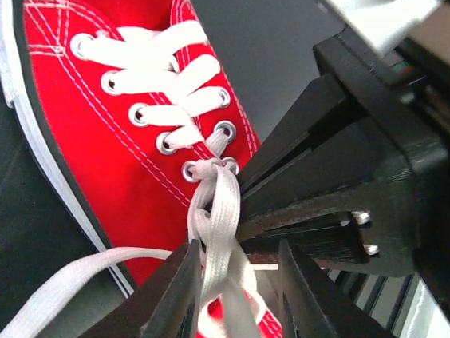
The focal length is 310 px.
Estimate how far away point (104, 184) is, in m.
0.119
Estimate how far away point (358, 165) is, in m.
0.081
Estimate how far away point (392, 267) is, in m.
0.107
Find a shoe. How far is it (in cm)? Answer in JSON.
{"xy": [121, 97], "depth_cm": 12.5}
